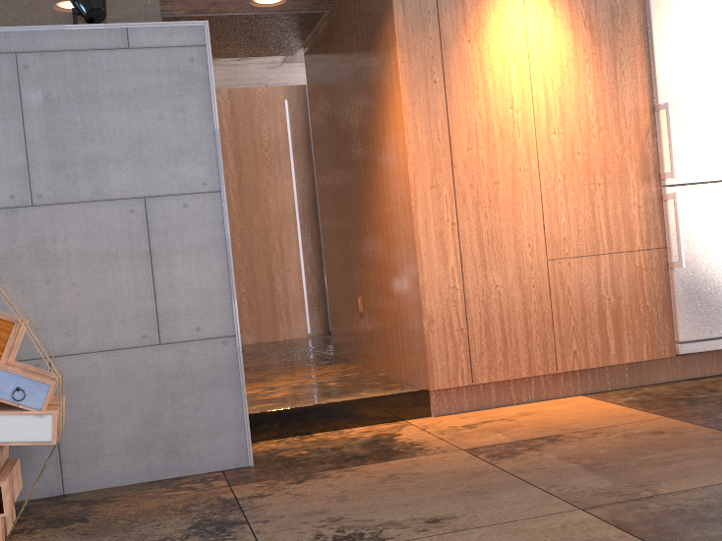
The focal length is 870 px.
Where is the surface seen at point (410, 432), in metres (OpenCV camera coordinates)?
(0.26, 0.86, 4.62)

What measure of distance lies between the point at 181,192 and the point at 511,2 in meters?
2.30

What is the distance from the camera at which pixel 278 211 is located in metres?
9.21

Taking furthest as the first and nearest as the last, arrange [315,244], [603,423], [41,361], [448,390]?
[315,244] → [448,390] → [603,423] → [41,361]

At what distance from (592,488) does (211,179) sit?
7.22 feet

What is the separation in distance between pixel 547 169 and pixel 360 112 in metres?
1.33

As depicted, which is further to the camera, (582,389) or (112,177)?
(582,389)

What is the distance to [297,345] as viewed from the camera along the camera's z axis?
27.6ft

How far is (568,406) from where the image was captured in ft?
16.1

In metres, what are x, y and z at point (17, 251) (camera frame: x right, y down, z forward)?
(-1.56, -0.09, 3.92)

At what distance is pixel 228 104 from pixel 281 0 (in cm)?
335

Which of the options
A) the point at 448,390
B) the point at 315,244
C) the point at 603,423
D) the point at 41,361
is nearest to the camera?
the point at 41,361

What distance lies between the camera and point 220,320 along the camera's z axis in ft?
13.6

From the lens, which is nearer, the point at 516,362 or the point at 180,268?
the point at 180,268

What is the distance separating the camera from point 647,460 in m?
3.60

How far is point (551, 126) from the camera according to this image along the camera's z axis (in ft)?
16.9

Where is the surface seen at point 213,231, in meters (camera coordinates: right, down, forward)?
(-0.70, -0.19, 4.15)

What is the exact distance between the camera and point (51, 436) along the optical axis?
3.25 metres

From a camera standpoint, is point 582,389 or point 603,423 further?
point 582,389

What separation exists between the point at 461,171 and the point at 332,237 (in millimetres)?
2019

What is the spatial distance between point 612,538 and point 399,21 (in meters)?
3.19

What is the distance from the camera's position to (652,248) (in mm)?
5322

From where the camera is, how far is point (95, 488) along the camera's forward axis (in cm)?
400
